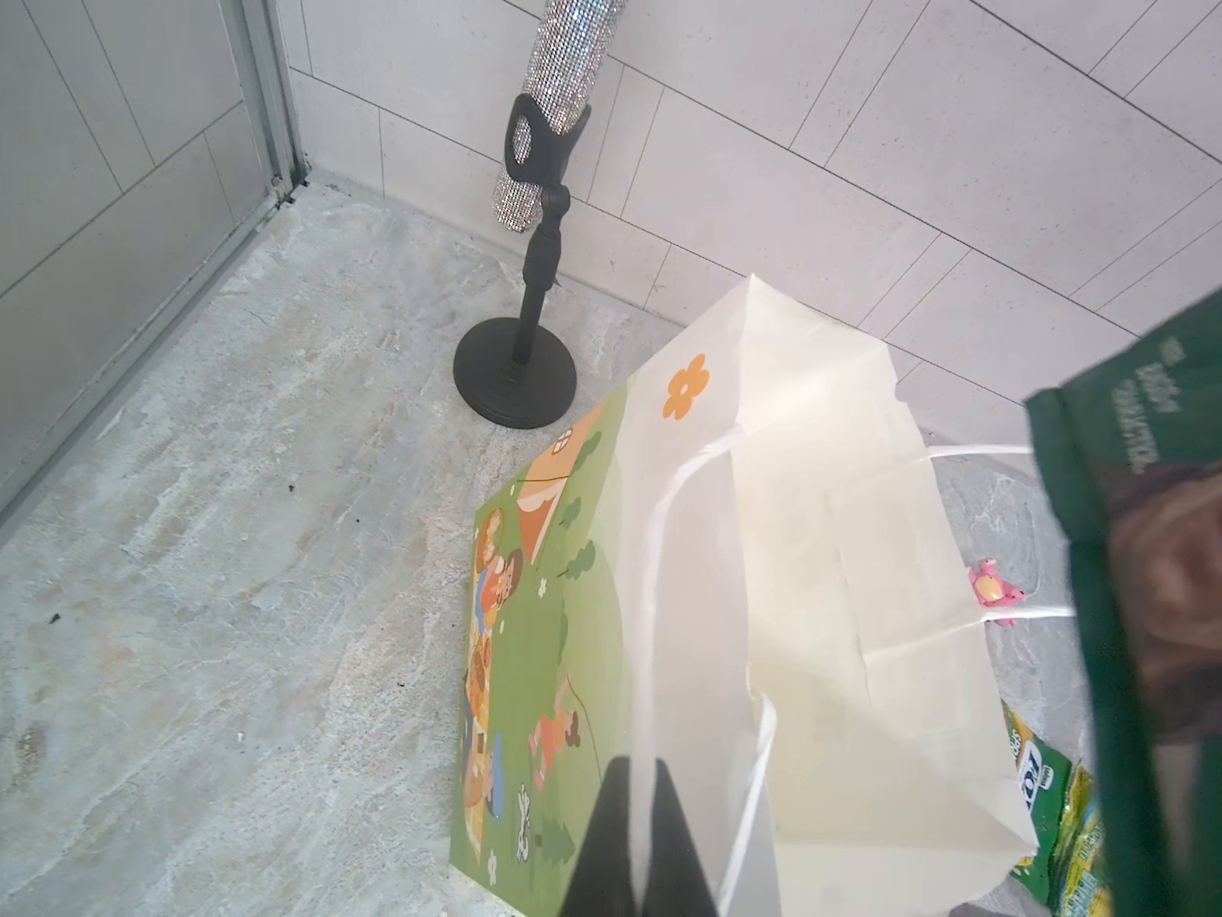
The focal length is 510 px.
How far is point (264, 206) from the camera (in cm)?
47.4
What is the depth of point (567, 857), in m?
0.137
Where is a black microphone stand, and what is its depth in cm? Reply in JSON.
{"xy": [513, 361], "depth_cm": 47.1}
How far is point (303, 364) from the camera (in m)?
0.418
